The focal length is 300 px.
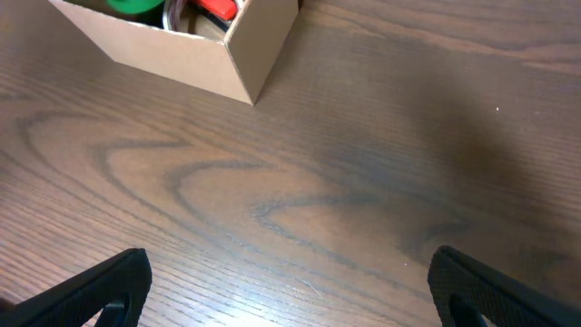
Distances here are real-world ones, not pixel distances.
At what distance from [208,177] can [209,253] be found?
74 millimetres

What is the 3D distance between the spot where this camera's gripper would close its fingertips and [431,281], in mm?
47

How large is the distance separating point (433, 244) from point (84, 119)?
389mm

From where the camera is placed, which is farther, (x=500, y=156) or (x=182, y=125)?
(x=182, y=125)

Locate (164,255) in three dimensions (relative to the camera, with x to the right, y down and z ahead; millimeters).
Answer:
(-117, 89, 278)

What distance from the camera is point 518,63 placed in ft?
0.99

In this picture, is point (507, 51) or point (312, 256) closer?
point (312, 256)

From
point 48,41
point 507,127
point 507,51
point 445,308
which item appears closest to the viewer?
point 445,308

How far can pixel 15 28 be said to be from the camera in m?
0.39

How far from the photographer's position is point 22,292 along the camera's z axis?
282mm

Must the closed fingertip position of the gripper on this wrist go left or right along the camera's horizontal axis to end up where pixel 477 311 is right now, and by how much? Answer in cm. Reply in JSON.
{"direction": "right", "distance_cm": 4.7}

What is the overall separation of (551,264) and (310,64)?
0.941ft

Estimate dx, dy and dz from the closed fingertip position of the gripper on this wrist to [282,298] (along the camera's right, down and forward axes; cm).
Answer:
(-0.4, 8.4, 16.2)

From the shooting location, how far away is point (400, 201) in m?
0.27

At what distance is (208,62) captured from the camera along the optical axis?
26.2cm

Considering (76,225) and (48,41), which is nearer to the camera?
(76,225)

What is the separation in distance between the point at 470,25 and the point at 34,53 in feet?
1.74

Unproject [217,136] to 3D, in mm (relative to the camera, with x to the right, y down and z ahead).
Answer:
(-74, -27, 311)

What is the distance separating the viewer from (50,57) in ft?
1.21

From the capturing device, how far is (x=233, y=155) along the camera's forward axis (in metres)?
0.30

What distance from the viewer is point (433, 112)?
295mm

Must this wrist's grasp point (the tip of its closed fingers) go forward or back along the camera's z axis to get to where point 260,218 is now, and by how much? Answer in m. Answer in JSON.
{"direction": "forward", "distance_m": 0.185}

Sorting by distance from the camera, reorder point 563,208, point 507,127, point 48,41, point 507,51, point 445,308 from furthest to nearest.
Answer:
point 48,41, point 507,51, point 507,127, point 563,208, point 445,308

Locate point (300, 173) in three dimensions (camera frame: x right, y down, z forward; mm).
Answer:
(13, 12, 289)

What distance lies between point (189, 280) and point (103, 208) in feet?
0.39

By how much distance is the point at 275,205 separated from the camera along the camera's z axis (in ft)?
0.93
